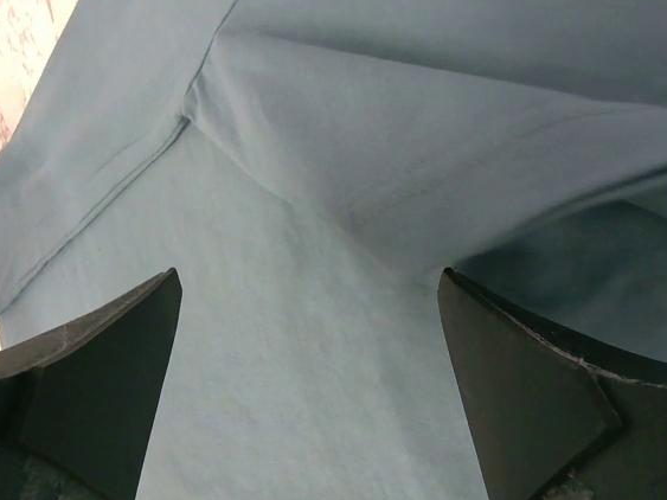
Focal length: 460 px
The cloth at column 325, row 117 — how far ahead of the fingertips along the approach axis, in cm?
The cloth at column 325, row 117 is 6.1 centimeters ahead.
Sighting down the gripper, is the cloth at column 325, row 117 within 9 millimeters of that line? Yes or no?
no
